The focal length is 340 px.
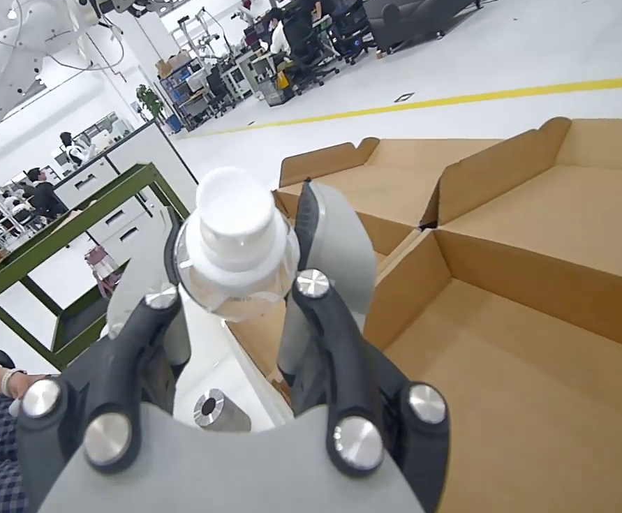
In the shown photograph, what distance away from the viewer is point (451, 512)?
9.91 inches

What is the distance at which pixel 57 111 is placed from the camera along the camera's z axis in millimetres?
4799

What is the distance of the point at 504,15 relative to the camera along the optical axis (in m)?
2.897

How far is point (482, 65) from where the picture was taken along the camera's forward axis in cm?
230.6

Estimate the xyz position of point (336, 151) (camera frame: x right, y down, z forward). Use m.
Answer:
(0.046, -0.204, 0.651)

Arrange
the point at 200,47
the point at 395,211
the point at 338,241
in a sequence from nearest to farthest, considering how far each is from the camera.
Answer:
1. the point at 338,241
2. the point at 395,211
3. the point at 200,47

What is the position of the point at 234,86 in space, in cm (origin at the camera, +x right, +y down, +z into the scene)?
(-143.9, -315.3, 575.6)

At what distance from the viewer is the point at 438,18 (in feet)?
10.485

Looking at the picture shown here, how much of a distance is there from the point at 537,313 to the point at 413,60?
137.43 inches

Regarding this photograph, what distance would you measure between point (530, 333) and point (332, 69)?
4836mm

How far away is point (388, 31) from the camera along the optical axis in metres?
3.472

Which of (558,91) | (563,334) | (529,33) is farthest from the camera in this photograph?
(529,33)

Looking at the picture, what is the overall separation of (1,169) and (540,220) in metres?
6.970

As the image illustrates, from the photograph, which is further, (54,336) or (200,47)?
(200,47)

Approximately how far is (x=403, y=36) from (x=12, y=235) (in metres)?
6.048

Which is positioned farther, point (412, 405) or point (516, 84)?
point (516, 84)

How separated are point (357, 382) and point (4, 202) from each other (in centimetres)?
660.3

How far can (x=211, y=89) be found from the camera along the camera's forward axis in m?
5.648

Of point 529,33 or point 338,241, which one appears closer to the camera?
point 338,241

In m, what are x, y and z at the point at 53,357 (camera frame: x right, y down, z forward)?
(-0.828, 0.337, 0.974)

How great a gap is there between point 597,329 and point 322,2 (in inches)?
199.90

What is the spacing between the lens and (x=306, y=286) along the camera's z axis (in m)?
0.092

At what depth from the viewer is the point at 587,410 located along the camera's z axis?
0.850 feet
